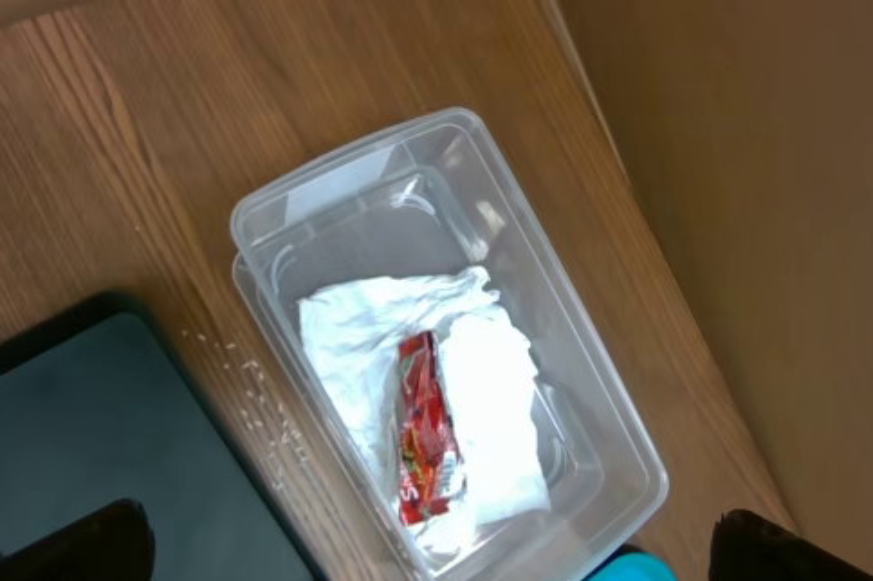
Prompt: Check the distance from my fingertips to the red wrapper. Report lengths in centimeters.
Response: Approx. 32.3 cm.

